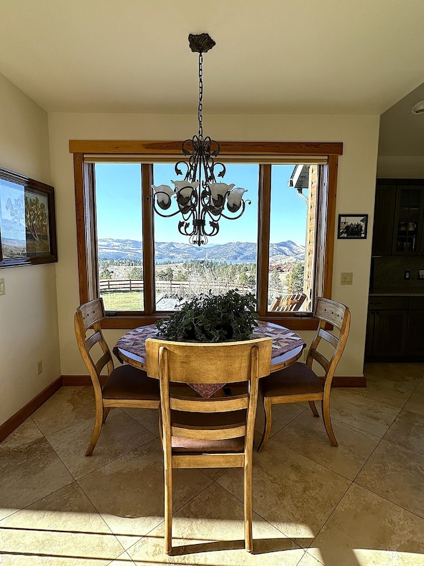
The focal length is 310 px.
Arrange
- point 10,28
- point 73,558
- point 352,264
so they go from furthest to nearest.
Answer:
point 352,264
point 10,28
point 73,558

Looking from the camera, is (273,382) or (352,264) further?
(352,264)

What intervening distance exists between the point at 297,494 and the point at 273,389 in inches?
23.4

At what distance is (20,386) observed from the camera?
2.52 meters

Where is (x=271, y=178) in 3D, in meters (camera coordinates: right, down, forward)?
(0.60, -1.05, 3.13)

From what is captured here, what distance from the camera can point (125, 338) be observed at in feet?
7.32

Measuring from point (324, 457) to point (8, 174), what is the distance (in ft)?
9.91

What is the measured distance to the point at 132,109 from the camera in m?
2.82

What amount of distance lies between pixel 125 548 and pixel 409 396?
9.11 feet

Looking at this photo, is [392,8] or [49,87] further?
[49,87]

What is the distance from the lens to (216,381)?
52.9 inches

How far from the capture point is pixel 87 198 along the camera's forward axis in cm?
306

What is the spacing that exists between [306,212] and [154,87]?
1815mm

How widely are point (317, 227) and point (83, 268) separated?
2.38 m

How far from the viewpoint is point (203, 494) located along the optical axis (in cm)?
180

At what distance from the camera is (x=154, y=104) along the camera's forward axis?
272 cm

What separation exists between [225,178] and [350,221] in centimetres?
131

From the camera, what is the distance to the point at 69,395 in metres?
2.98

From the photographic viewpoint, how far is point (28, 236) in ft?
8.46

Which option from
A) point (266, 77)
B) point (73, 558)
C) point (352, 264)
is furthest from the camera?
point (352, 264)

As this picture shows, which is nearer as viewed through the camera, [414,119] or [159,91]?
[159,91]

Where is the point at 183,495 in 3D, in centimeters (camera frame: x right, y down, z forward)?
(-16, 123, 180)

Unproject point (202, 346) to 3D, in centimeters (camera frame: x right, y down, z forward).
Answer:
(-4, 26, 130)
